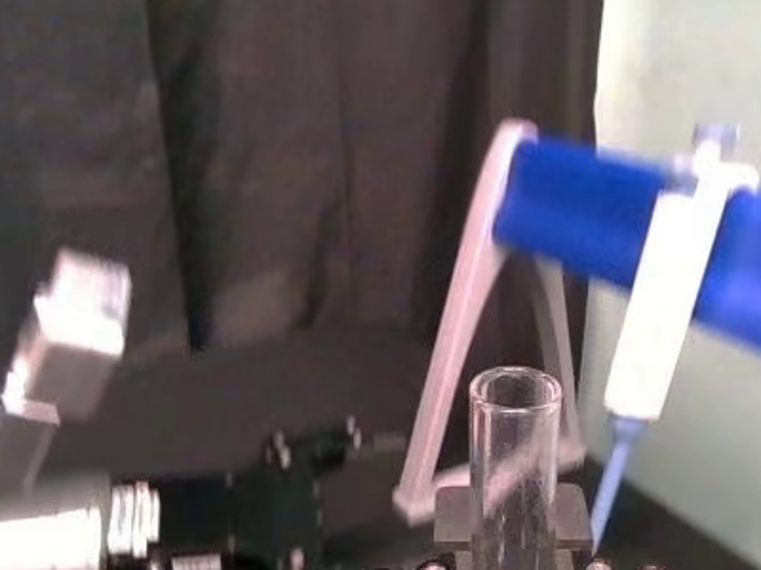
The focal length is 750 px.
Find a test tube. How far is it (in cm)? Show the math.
Location: (497, 542)
Endpoints: (472, 514), (550, 514)
Size in pixels = 550 - 472 = 78 px
True size ≈ 1.5 cm
Distance from the camera = focal length · true size / size in pixels = 750 · 1.5 / 78 = 14.4 cm
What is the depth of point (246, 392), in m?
0.70
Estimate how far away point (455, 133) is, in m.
0.86
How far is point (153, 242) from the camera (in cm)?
73.5
